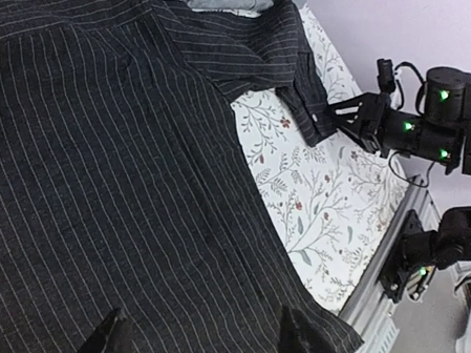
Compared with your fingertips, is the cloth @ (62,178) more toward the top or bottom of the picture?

top

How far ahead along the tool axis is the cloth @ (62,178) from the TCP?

18.6 cm

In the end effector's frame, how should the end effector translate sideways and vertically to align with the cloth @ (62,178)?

12.3 cm left, 6.5 cm down

